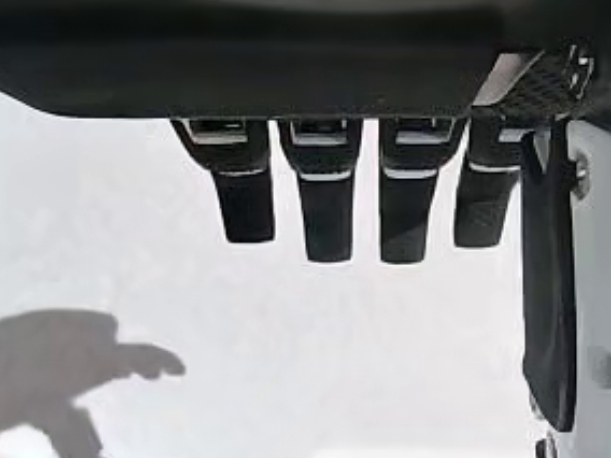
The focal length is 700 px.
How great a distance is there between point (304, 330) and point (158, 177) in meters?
0.183

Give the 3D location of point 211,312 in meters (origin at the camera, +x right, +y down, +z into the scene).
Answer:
(-0.079, 0.072, 0.600)

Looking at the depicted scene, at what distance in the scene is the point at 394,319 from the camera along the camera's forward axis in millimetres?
671

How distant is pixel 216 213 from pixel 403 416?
0.832 feet

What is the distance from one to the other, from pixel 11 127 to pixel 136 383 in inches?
8.79

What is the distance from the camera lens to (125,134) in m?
0.622

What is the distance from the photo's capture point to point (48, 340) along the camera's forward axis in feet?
1.767

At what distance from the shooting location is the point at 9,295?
21.19 inches

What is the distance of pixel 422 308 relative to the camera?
68.7 cm

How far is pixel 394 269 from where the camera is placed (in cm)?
68.8

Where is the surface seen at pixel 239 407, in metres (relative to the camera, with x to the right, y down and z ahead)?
(-0.055, 0.150, 0.581)

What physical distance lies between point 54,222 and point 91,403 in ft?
0.474

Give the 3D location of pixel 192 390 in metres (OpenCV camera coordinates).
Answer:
(-0.092, 0.132, 0.570)

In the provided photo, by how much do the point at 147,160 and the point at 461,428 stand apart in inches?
15.11

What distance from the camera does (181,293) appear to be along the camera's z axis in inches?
23.43

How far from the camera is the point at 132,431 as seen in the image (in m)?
0.540

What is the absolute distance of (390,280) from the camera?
0.683 meters
